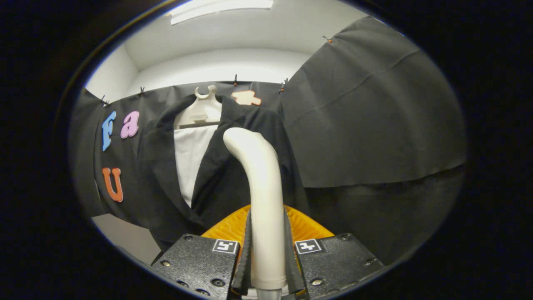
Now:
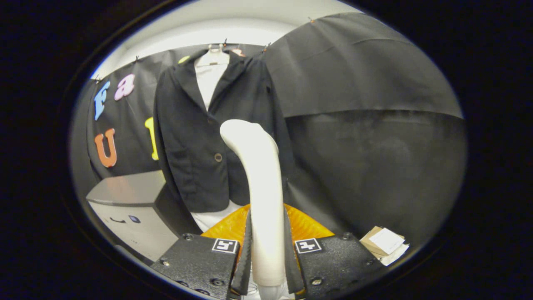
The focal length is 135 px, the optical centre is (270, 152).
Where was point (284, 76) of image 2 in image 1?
[309, 127]
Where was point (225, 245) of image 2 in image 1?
on the gripper
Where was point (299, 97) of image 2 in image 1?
[330, 159]
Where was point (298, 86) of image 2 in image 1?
[328, 144]
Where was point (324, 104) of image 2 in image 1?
[364, 171]
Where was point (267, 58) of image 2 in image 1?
[285, 101]
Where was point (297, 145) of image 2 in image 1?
[326, 218]
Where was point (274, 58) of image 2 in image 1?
[294, 102]
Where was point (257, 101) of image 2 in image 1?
hidden
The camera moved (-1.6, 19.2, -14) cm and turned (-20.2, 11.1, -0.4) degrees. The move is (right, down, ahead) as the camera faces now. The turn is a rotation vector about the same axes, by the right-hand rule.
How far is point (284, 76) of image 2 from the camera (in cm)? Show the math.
In image 1: (309, 127)
Lens distortion: too large to triangulate
Depth by eye ≈ 69.7 cm
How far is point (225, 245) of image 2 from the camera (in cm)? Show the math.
In image 1: it moves with the camera, so can't triangulate
Depth by eye ≈ 6.0 cm
